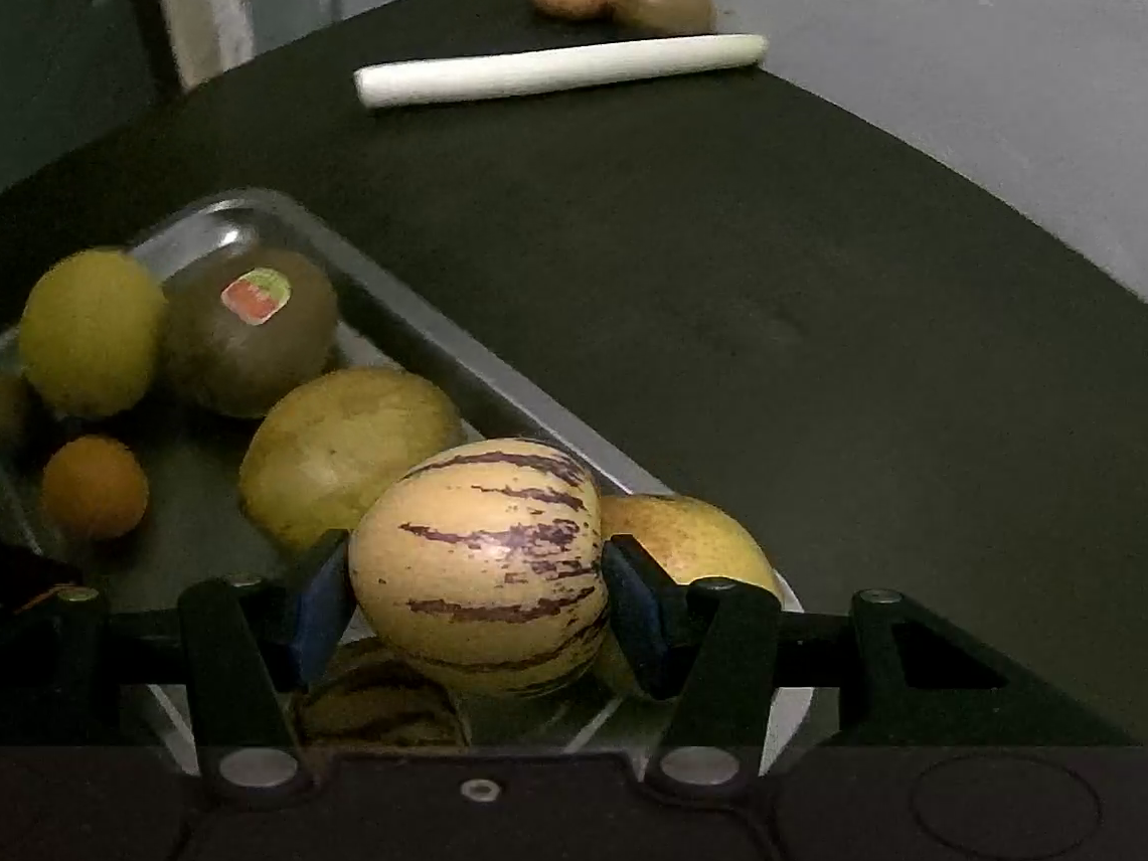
Side to side, the width of the striped melon @ (474, 567) is about 4.5 centimetres.
Relative to the camera, the white tube @ (598, 63) sits at a depth of 39.8 centimetres.
The estimated distance from the white tube @ (598, 63) to the small orange fruit @ (95, 486) is 33.5 centimetres.
Measured from the camera, the farther of the striped melon @ (474, 567) and the small orange fruit @ (95, 486) is the small orange fruit.
